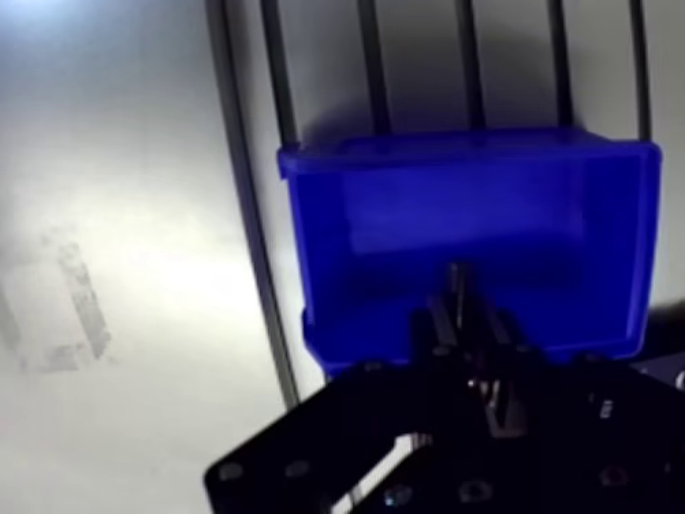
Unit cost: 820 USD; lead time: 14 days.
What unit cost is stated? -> The stated unit cost is 820 USD.
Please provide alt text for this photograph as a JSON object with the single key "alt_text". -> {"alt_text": "A black robotic gripper positioned over an empty blue plastic bin on a pale surface with dark parallel bars."}
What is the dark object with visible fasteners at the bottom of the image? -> It is a black robotic gripper.
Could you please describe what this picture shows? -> The picture shows a dark mechanical gripper reaching over an open blue bin, with a pale, smooth surface to the left and dark parallel bars behind the bin.
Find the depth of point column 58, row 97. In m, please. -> 0.260
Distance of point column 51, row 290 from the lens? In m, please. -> 0.302
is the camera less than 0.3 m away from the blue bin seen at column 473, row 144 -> Yes
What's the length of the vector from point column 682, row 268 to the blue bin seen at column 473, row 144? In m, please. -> 0.183
